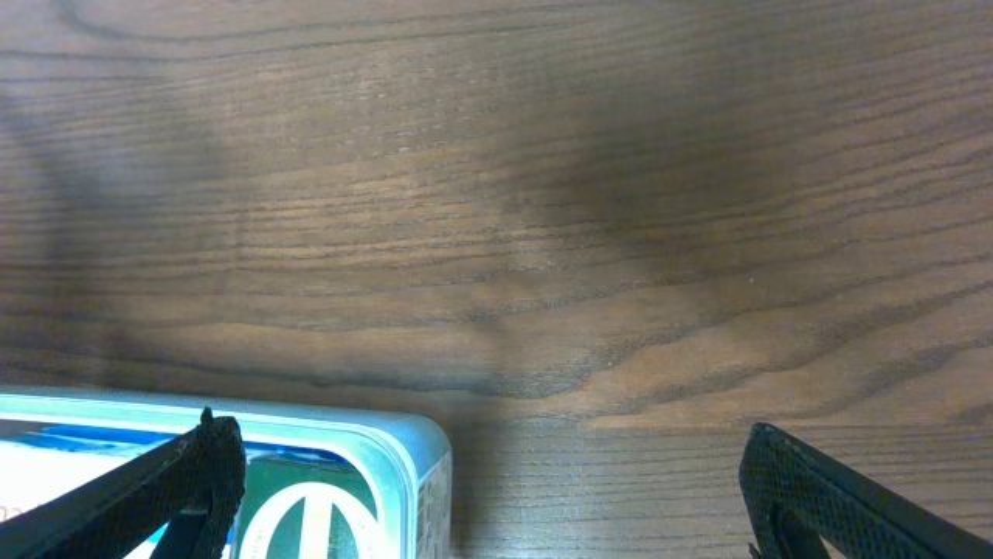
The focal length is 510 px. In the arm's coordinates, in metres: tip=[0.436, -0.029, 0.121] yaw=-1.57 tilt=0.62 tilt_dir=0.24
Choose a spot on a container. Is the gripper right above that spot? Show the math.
Container: pixel (315, 486)
Going straight down, the gripper lands at: (542, 407)
Offset right in the picture ≈ -0.075 m
Offset up in the picture ≈ -0.024 m
Picture right, in the arm's axes = (cos(yaw), sin(yaw)) = (cos(-1.57), sin(-1.57)) = (0.001, -1.000)
Picture up, in the arm's axes = (-sin(yaw), cos(yaw)) = (1.000, 0.001)
Move = offset right × picture right + offset up × picture up = -0.075 × (0.001, -1.000) + (-0.024) × (1.000, 0.001) = (-0.024, 0.075) m
New position = tip + move = (0.436, -0.029) + (-0.024, 0.075) = (0.412, 0.046) m
Length of the move = √((-0.024)² + 0.075²) = 0.079 m
Lined up (within 0.02 m)? 0.079 ≥ 0.02, so no
